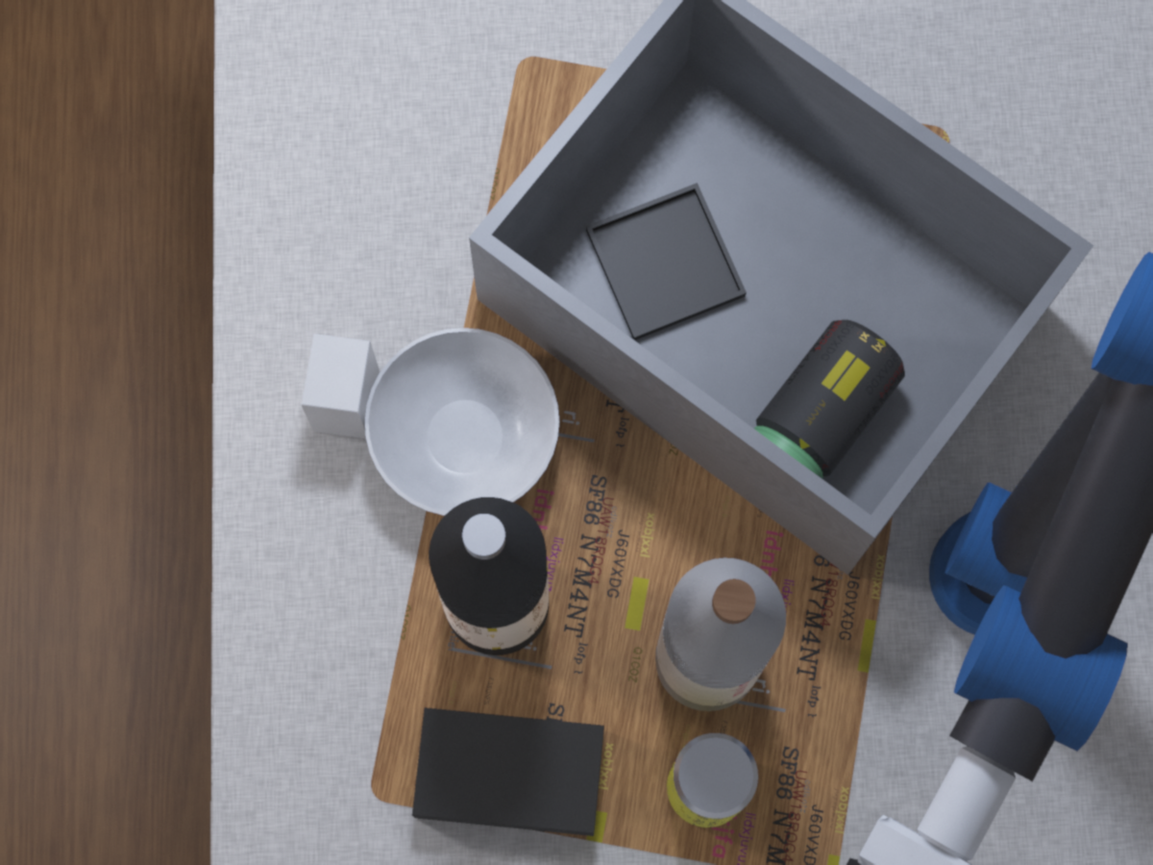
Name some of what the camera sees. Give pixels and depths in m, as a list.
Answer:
- bowl [461, 419]: 1.916 m
- can [712, 779]: 1.729 m

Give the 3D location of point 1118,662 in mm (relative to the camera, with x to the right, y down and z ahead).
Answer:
(358, 152, 1469)

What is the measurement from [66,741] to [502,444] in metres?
0.838

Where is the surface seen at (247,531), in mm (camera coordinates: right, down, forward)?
(-280, 85, 1898)

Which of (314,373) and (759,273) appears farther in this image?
(759,273)

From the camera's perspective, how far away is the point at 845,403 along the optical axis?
1.845m

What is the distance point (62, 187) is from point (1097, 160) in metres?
1.261

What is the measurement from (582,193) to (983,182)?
36.6 centimetres

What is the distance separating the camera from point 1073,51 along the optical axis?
6.571 ft

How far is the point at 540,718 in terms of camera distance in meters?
1.861

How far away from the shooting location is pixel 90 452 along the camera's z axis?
8.419 ft

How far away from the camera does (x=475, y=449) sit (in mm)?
1910

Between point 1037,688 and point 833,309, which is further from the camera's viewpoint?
point 833,309

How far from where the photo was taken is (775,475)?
176.6 cm

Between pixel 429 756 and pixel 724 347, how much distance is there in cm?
43.6

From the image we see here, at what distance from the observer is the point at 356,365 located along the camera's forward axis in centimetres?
183.3

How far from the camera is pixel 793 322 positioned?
193.9 cm
